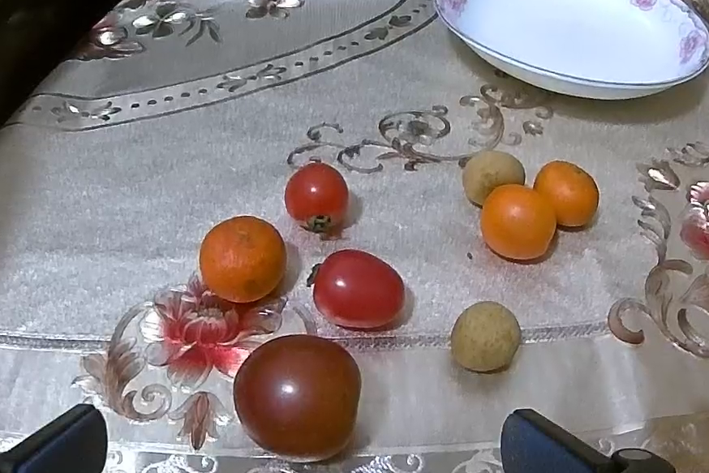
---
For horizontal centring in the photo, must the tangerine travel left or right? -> Right
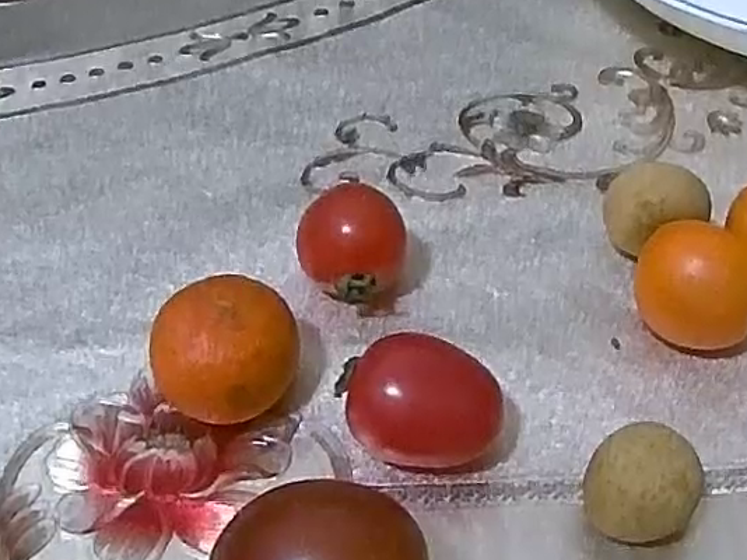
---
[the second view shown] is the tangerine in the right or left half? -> Left
